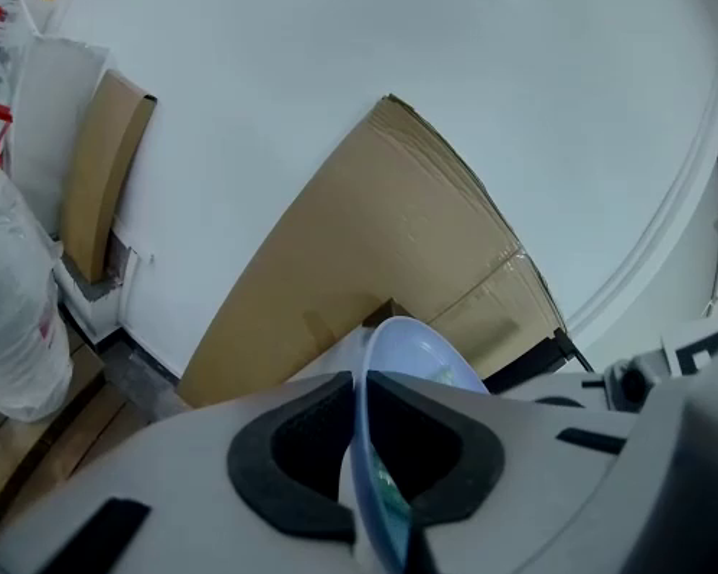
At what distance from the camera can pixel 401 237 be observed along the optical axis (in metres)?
0.31

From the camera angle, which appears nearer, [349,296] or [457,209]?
[457,209]

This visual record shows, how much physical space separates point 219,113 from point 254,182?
0.445 ft

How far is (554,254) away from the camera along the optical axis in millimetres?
303

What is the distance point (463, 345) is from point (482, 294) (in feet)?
0.35

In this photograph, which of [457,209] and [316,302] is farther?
[316,302]

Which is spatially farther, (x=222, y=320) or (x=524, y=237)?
(x=222, y=320)

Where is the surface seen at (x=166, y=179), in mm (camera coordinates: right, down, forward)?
(-363, -195, 296)

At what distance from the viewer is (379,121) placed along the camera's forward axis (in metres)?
0.24

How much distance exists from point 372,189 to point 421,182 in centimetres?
6.9

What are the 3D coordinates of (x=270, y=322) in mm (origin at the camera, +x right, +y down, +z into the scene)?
(-168, 69, 395)

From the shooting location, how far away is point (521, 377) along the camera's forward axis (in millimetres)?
317

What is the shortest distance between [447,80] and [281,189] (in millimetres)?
288

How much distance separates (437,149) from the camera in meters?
0.25

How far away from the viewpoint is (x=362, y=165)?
27.0 cm

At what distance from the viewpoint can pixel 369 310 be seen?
0.36 metres

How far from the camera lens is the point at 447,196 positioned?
0.914 ft
